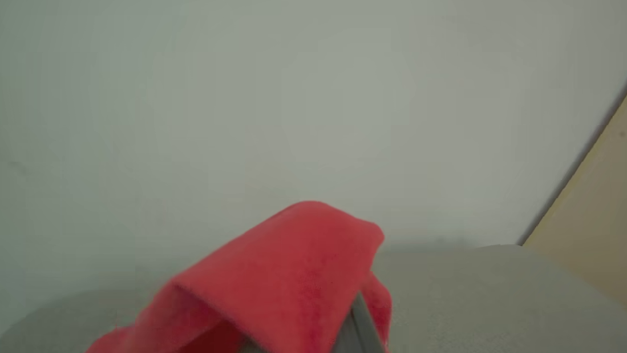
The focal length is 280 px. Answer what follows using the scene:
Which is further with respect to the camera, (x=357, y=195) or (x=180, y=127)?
(x=357, y=195)

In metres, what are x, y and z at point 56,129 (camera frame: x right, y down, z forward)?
(-0.284, -0.052, 0.303)

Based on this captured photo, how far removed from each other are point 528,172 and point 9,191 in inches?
35.17

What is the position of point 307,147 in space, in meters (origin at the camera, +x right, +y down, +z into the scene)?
(-0.012, -0.042, 0.420)

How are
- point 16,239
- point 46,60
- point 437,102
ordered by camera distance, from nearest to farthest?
point 46,60 → point 16,239 → point 437,102

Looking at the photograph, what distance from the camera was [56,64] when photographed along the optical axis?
0.284 m

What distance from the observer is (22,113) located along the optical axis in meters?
0.287

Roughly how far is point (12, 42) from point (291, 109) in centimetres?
29.0

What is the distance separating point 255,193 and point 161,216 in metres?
0.134

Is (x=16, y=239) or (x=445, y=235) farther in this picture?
(x=445, y=235)

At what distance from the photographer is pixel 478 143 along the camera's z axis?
527 mm

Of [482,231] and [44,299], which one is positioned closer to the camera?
[44,299]

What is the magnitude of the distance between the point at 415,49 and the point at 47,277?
23.81 inches

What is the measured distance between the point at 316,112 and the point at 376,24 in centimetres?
13.6

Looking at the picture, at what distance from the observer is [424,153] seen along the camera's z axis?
49.5cm

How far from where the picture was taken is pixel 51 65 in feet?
0.928

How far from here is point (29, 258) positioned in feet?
1.113

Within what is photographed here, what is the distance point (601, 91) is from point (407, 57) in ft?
1.753

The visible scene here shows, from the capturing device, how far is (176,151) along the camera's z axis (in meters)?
0.360

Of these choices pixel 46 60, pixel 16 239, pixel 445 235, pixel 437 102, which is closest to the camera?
pixel 46 60

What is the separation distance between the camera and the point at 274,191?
433 mm

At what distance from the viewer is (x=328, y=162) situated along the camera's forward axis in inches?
17.39

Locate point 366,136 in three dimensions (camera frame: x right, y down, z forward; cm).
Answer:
(8.1, -6.2, 44.4)
